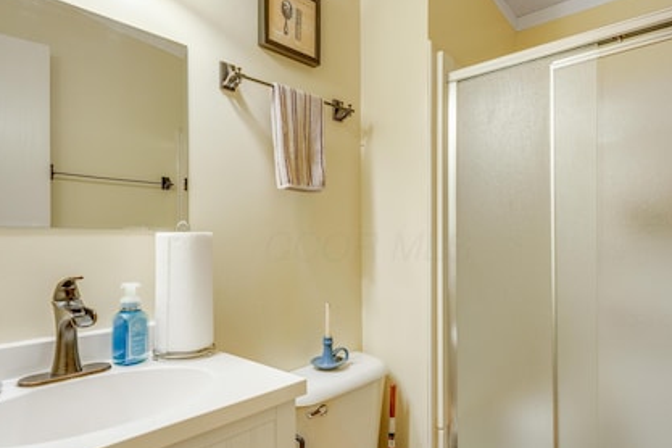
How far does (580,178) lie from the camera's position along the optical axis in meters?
1.21

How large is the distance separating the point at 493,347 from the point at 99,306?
121cm

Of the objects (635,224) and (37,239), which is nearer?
(37,239)

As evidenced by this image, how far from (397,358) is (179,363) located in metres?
0.82

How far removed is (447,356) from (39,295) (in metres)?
1.20

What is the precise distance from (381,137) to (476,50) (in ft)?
2.10

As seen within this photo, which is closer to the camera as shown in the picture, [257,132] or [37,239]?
[37,239]

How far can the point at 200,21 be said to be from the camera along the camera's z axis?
121 cm

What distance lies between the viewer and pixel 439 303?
4.75 ft

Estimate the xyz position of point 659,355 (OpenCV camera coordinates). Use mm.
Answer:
(918, 371, 1070)

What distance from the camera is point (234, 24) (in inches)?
50.6

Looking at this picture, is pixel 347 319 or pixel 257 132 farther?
pixel 347 319

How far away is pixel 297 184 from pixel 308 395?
63cm

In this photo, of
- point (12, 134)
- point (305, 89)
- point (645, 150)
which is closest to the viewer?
point (12, 134)

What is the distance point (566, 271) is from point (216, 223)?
3.53 ft

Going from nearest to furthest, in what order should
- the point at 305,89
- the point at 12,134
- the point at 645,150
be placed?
the point at 12,134, the point at 645,150, the point at 305,89

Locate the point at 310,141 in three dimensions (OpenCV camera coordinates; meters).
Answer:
(-0.08, -0.27, 1.36)

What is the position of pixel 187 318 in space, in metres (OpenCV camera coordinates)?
(-0.35, 0.23, 1.00)

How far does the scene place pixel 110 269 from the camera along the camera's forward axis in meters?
1.02

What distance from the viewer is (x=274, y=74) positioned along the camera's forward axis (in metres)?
1.38

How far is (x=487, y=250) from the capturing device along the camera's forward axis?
1422mm

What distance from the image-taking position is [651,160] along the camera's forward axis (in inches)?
43.1

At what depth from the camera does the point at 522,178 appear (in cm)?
134
